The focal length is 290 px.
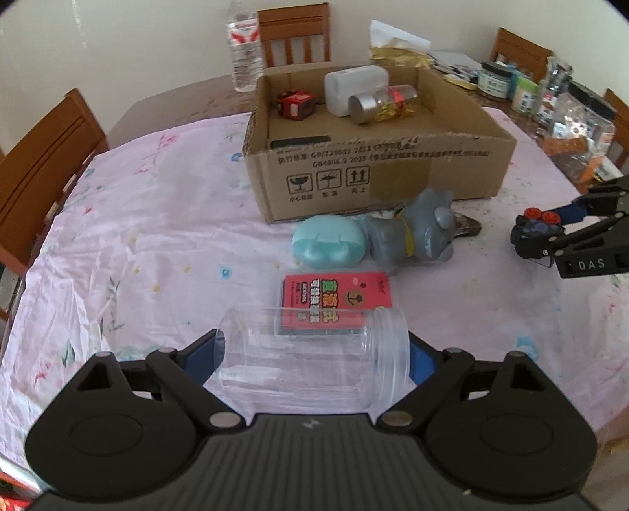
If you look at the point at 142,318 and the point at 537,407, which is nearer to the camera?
the point at 537,407

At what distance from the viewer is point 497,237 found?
0.789 ft

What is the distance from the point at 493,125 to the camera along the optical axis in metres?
0.24

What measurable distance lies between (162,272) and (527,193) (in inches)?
16.06

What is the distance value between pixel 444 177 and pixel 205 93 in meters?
0.53

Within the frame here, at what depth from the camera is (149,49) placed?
2.904 ft

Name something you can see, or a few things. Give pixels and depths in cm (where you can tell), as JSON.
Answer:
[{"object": "red card pack", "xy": [336, 295], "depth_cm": 20.6}, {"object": "clear plastic jar", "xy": [310, 353]}, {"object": "open cardboard box", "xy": [464, 157], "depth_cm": 22.1}, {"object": "teal case", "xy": [328, 245], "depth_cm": 22.0}, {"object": "grey figurine", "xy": [416, 235], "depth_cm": 19.7}, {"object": "water bottle", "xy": [244, 47]}]

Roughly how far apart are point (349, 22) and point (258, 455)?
1447 mm

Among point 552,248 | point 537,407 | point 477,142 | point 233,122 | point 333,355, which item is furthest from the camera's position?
point 233,122

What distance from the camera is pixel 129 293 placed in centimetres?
22.5

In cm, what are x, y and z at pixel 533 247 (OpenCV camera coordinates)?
(18.3, -1.4, 19.0)

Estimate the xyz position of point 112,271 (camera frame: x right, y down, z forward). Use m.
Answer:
(-0.195, 0.007, 0.240)

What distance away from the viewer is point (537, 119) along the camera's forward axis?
40.5cm

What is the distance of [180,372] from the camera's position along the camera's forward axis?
78mm

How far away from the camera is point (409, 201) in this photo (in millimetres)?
260

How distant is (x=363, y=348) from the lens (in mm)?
133

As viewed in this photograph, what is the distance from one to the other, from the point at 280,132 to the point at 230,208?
0.448 ft

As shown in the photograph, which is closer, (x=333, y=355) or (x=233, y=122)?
(x=333, y=355)
